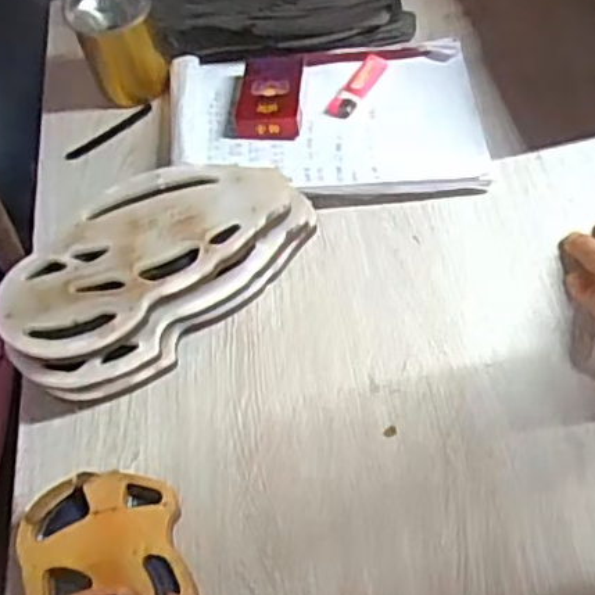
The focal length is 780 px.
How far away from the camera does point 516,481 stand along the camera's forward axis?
53.7 centimetres

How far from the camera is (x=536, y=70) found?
75.2 cm

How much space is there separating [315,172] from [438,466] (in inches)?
10.84

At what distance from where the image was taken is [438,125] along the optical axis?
700 mm

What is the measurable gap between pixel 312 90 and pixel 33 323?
35.7 cm

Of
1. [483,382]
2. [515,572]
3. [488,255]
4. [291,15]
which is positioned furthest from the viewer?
[291,15]

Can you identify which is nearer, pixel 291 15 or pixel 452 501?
pixel 452 501

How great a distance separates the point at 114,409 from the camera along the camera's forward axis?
1.957ft

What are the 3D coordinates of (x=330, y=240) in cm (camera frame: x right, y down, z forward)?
(2.9, -4.8, 66.2)

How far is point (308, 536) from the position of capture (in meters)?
0.526

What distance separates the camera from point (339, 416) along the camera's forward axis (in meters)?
0.570

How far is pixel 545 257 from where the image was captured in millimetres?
635

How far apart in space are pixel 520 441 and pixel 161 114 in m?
0.452

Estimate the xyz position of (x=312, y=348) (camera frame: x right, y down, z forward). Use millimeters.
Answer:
(12, 40, 603)

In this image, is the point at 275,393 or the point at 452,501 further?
the point at 275,393

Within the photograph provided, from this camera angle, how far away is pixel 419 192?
2.171ft

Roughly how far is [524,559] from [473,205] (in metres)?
0.297

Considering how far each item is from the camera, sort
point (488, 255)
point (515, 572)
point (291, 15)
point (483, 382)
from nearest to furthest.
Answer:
point (515, 572) < point (483, 382) < point (488, 255) < point (291, 15)

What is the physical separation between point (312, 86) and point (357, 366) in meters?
0.309

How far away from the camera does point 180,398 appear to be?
0.599 meters

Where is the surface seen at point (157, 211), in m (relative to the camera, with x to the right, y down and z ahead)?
(-0.105, -0.065, 0.599)

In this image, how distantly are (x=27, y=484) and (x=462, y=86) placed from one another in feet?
1.672

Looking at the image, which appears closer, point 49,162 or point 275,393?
point 275,393
